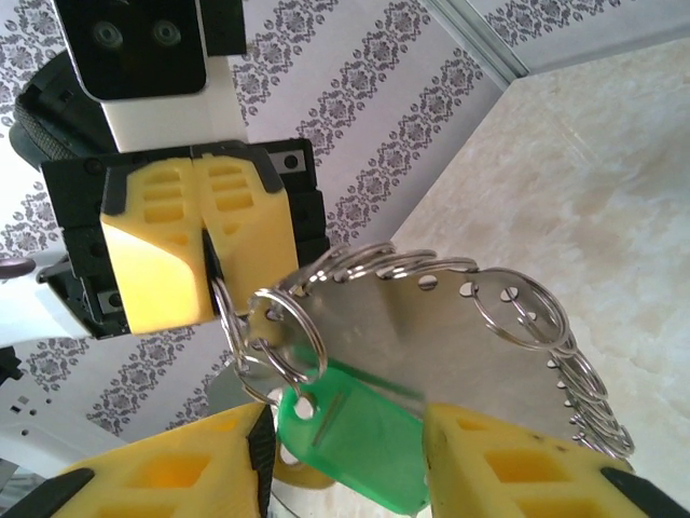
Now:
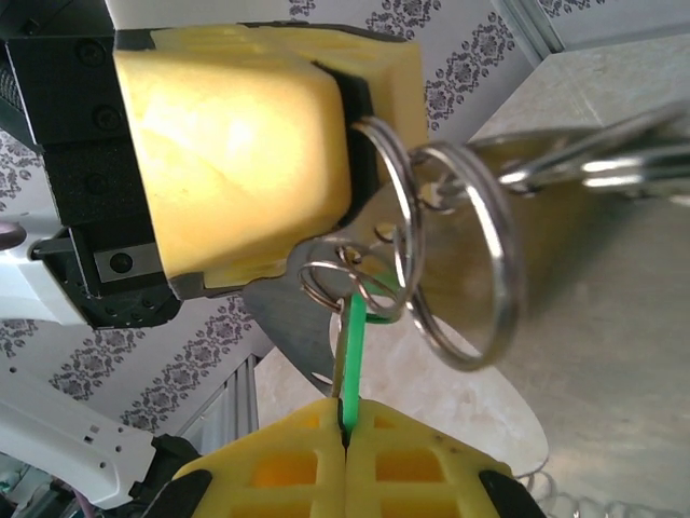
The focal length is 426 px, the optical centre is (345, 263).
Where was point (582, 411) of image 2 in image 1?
hidden
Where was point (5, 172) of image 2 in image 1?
[37, 235]
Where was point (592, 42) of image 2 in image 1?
[550, 65]
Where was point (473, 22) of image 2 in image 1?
[440, 58]
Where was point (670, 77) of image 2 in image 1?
[606, 94]
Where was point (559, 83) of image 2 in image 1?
[521, 106]
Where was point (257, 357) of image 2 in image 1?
hidden
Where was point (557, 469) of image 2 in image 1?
hidden
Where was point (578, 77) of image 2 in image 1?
[536, 99]
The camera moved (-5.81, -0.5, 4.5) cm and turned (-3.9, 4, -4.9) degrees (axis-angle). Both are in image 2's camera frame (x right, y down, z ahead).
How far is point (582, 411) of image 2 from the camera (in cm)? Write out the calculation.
Same point in image 1: hidden, so can't triangulate
Depth by eye ≈ 29.3 cm
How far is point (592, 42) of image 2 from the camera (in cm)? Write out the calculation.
Same point in image 1: (550, 65)
Lens distortion: small
Without the rotation = (550, 65) rotated by (3.9, -4, 4.9) degrees = (538, 53)
Shift in x = 538 - 592 = -54 px
Pixels from centre = 538 - 345 = 193 px
Depth = (focal length · move right - pixels from centre · move ahead) / shift = (426 · (-5.81) - 193 · 4.5) / (-54) = (-2475.06 - 868.5) / (-54) = -3343.56 / (-54) = 61.9 cm
